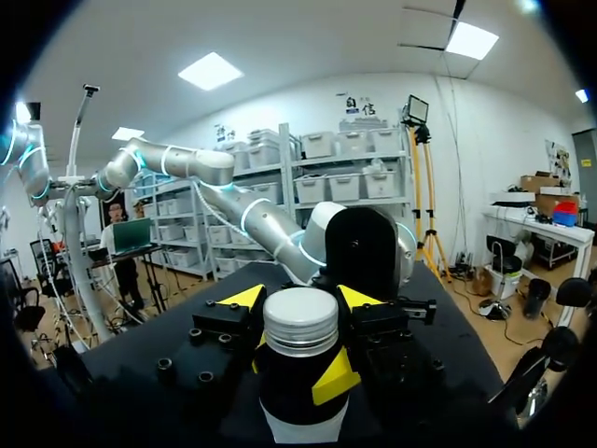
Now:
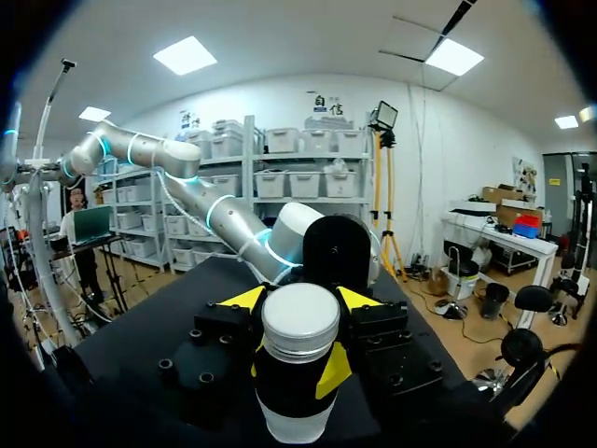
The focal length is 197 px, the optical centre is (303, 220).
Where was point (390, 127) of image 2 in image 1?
[423, 121]
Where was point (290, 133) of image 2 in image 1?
[326, 137]
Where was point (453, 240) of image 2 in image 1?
[496, 235]
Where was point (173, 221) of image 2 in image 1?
[215, 231]
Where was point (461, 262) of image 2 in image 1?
[504, 258]
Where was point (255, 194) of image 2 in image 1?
[296, 200]
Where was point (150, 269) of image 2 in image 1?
[193, 278]
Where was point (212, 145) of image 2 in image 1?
[249, 155]
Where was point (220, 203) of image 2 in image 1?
[254, 206]
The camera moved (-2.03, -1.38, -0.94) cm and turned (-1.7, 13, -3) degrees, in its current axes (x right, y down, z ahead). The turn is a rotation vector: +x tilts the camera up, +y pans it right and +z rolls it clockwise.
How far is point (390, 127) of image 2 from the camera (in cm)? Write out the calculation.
Same point in image 1: (423, 121)
Lens distortion: too large to triangulate
Depth ≈ 155.9 cm
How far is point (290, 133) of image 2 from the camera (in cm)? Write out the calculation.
Same point in image 1: (326, 137)
Lens distortion: too large to triangulate
Depth ≈ 167.9 cm
